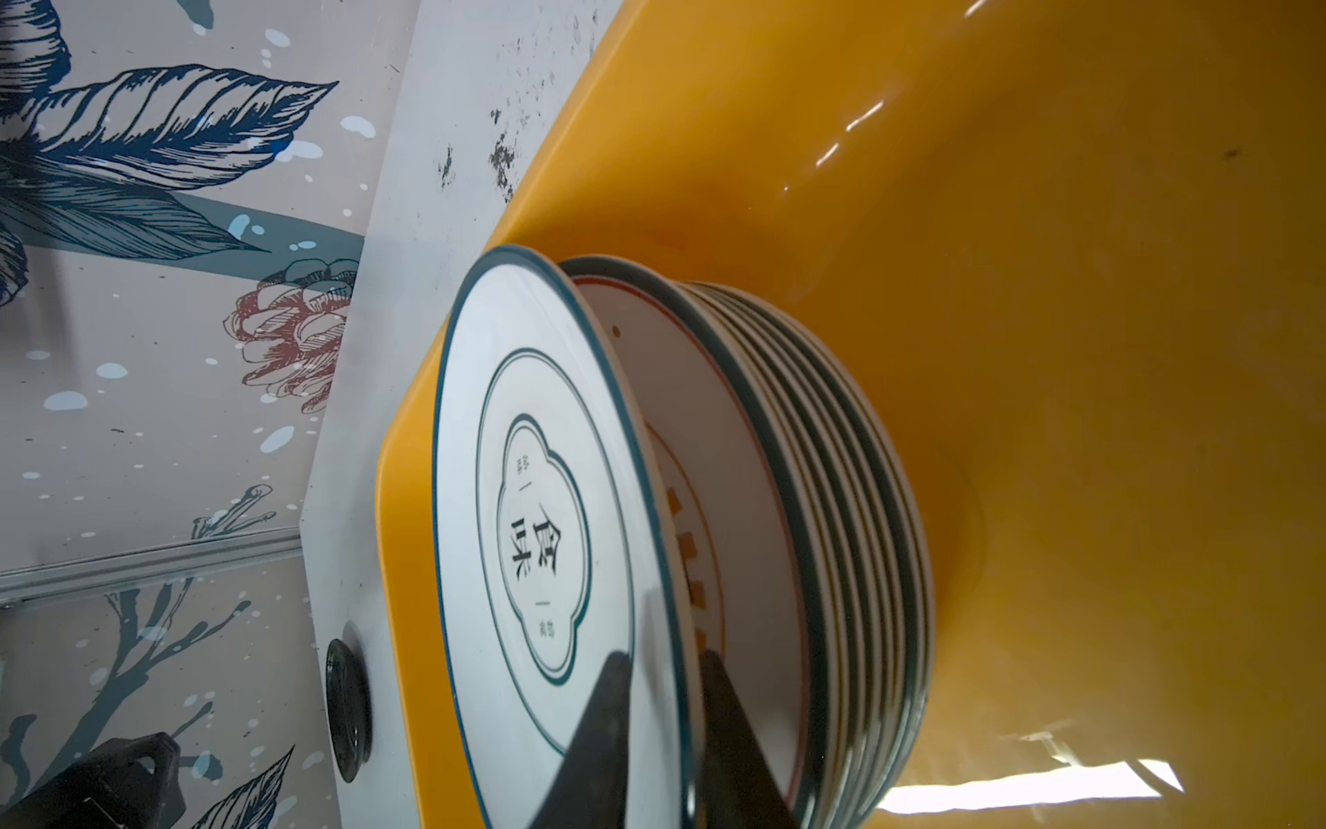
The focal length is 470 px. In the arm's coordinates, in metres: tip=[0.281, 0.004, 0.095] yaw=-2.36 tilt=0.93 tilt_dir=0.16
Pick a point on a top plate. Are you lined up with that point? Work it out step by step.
Top plate: pixel (546, 503)
Where the gripper would land if lowered straight down: (836, 579)
Offset right in the image ~ -0.055 m
Offset up in the image ~ 0.024 m
Image right, in the arm's axes = (cos(yaw), sin(yaw)) = (cos(-2.36), sin(-2.36)) = (-0.710, -0.704)
Image up, in the arm's axes = (-sin(yaw), cos(yaw)) = (0.704, -0.710)
Move = offset right * image right + offset up * image up = -0.055 * (-0.710, -0.704) + 0.024 * (0.704, -0.710) = (0.056, 0.022) m
Target = tip + move = (0.281, 0.004) + (0.056, 0.022) = (0.337, 0.026) m
Distance to move = sqrt(0.056**2 + 0.022**2) = 0.060 m
Lined up (within 0.02 m)? 0.060 >= 0.02, so no
